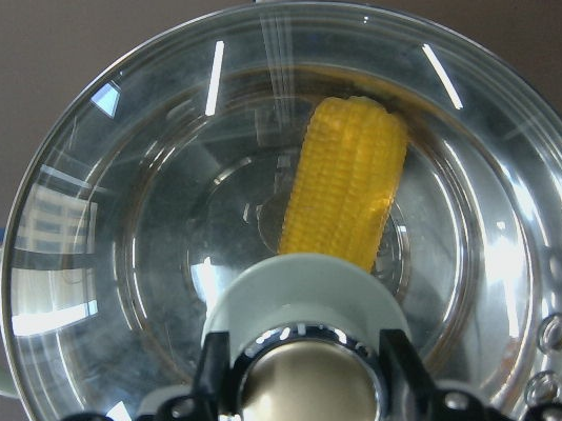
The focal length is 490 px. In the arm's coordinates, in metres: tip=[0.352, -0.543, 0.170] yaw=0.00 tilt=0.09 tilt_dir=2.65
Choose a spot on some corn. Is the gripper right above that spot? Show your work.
Corn: pixel (347, 174)
Where the gripper would land: (304, 356)
Error right in the image: about 0.020 m
Error up in the image: about 0.056 m
Image right, in the arm's axes = (cos(yaw), sin(yaw)) = (cos(0.00), sin(0.00)) = (1.000, 0.000)
Image up, in the arm's axes = (-sin(yaw), cos(yaw)) = (0.000, 1.000)
Move = error right * image right + error up * image up = 0.020 * (1.000, 0.000) + 0.056 * (0.000, 1.000) = (0.020, 0.056) m
New position = tip + move = (0.352, -0.543) + (0.020, 0.056) = (0.372, -0.487) m
Length of the move = sqrt(0.020^2 + 0.056^2) = 0.059 m
Lined up (within 0.02 m)? 0.059 >= 0.02, so no
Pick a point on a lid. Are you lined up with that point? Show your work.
Lid: pixel (154, 193)
Where the gripper would land: (304, 356)
Error right in the image: about -0.080 m
Error up in the image: about 0.046 m
Image right, in the arm's axes = (cos(yaw), sin(yaw)) = (cos(0.00), sin(0.00)) = (1.000, 0.000)
Image up, in the arm's axes = (-sin(yaw), cos(yaw)) = (0.000, 1.000)
Move = error right * image right + error up * image up = -0.080 * (1.000, 0.000) + 0.046 * (0.000, 1.000) = (-0.080, 0.046) m
New position = tip + move = (0.352, -0.543) + (-0.080, 0.046) = (0.272, -0.497) m
Length of the move = sqrt((-0.080)^2 + 0.046^2) = 0.092 m
Lined up (within 0.02 m)? 0.092 >= 0.02, so no
